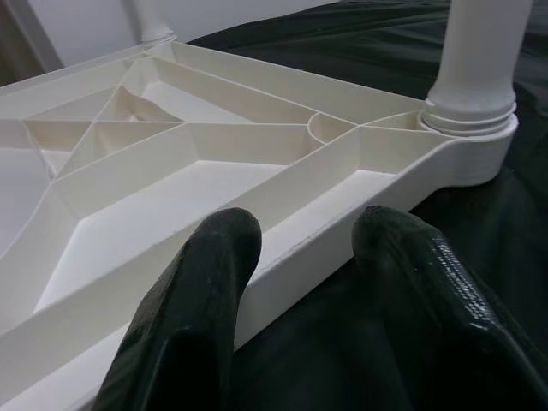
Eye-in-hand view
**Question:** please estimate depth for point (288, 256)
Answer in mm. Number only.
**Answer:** 129

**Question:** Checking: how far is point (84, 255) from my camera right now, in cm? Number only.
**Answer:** 19.0

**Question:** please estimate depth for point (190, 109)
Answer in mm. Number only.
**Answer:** 339

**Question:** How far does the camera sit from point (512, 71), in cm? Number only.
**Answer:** 17.3

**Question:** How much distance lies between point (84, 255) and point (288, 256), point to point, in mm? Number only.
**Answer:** 126

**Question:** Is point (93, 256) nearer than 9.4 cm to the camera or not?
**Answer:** no

